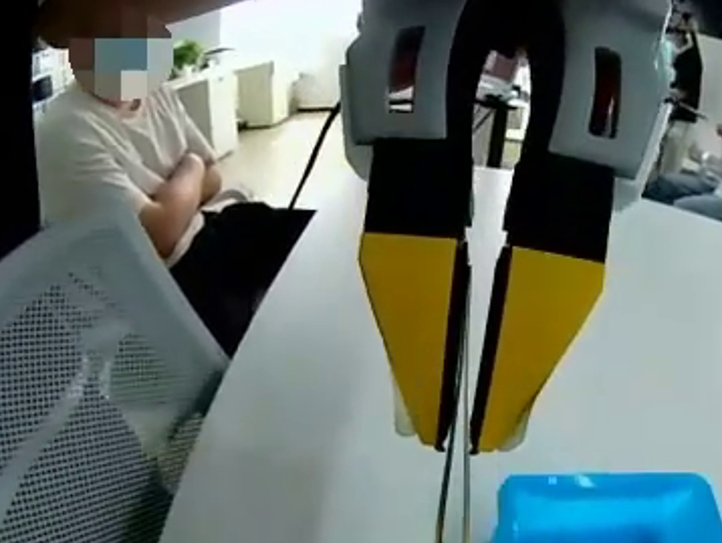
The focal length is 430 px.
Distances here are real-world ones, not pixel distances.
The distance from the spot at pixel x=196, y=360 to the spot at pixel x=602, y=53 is 30.4cm.
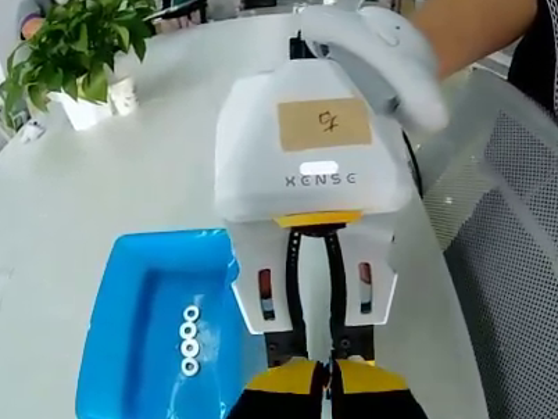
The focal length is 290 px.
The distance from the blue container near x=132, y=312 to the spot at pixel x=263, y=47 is 83.3cm.
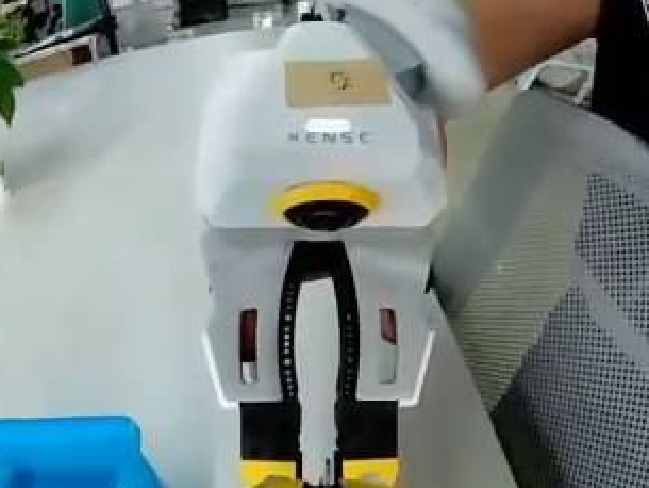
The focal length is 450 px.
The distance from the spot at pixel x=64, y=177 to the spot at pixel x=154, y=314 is 36.1cm.
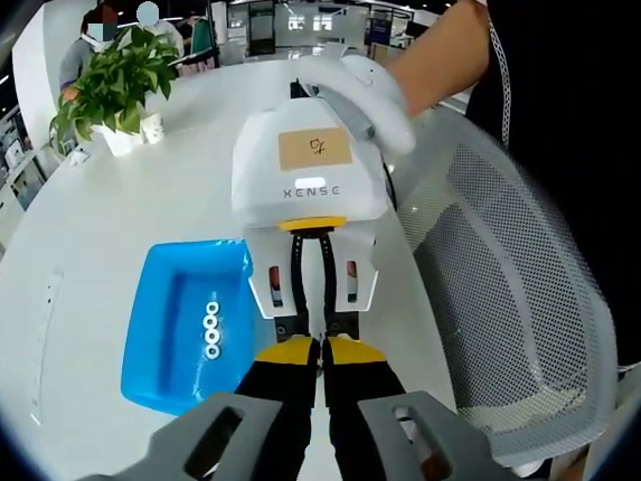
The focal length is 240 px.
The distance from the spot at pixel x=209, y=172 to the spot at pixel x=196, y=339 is 29.2cm.
